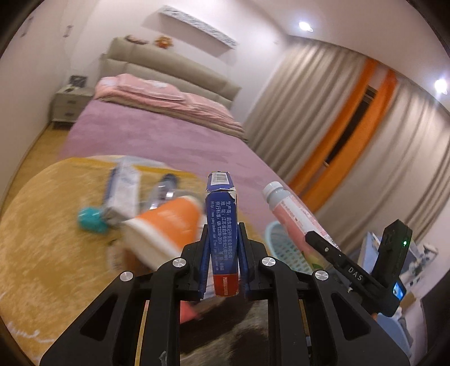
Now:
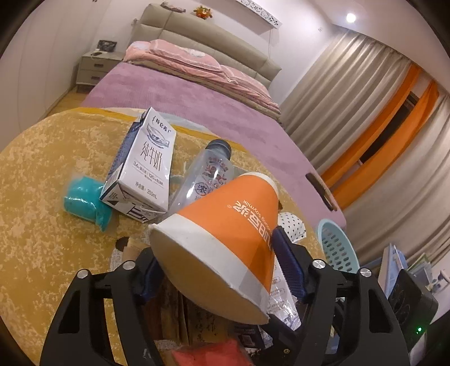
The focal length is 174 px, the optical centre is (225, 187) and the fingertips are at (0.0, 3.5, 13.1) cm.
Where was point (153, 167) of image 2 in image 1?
[127, 197]
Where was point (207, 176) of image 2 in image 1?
[161, 199]
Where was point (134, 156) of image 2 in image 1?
[116, 193]
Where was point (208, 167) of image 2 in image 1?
[160, 194]
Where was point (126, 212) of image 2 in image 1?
[115, 225]
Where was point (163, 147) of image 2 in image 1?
[132, 185]
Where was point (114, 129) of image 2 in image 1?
[100, 174]
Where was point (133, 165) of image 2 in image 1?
[117, 198]
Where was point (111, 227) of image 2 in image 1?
[106, 234]
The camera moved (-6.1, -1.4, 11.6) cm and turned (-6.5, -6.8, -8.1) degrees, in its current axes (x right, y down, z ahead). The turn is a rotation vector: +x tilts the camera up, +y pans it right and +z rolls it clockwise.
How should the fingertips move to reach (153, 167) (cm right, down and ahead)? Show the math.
Same point in image 1: (127, 197)
Lens distortion: too large to triangulate
Depth by eye ≈ 15.2 cm
Right of the camera ≈ -6.8 cm
Down from the camera ≈ -1.8 cm
Offset = (right, down, depth) − fingertips = (-6.8, -1.8, 15.2) − (0.0, 3.5, 13.1) = (-6.8, -5.3, 2.1) cm
If I closed now, would that point be between the fingertips? no
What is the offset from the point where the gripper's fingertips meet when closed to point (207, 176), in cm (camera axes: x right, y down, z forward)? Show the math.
Same point in image 1: (161, 199)
Lens distortion: too large to triangulate
Depth by eye ≈ 18.1 cm
Right of the camera = (x − centre x) × depth ÷ focal length = (207 − 225) × 18.1 ÷ 174 = -1.9 cm
Down from the camera = (y − centre y) × depth ÷ focal length = (176 − 187) × 18.1 ÷ 174 = -1.1 cm
Offset = (right, down, depth) − fingertips = (-1.9, -1.1, 18.1) − (0.0, 3.5, 13.1) = (-1.9, -4.6, 5.0) cm
If I closed now, would that point be between the fingertips? no
